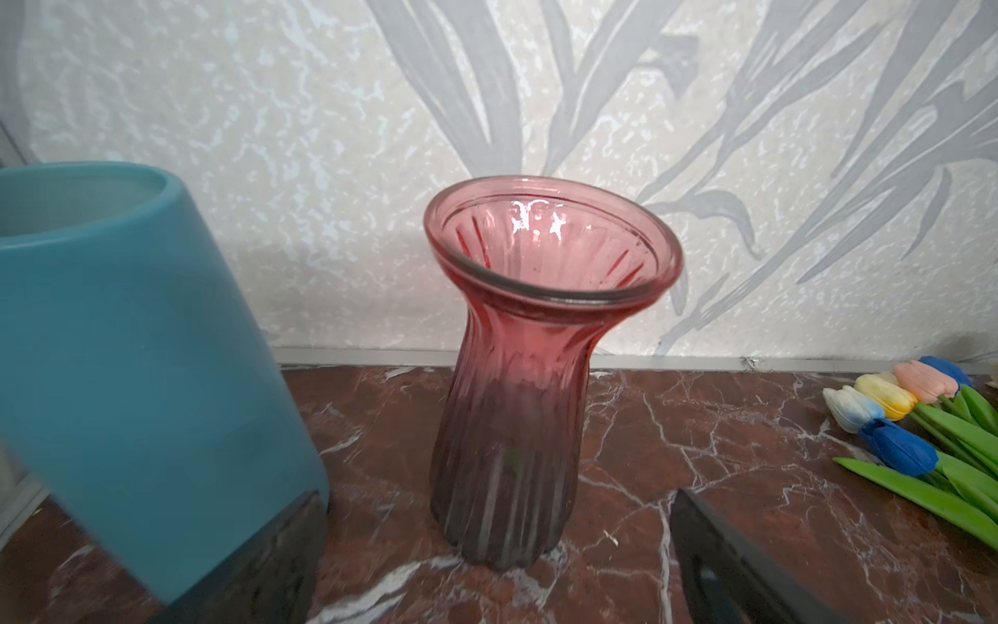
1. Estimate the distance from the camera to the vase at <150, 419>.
12.9 centimetres
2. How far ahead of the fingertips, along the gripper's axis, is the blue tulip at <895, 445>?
15.8 centimetres
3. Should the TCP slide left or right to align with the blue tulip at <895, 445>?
right
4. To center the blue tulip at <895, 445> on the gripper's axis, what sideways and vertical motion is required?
right by 34.6 centimetres and down by 14.6 centimetres
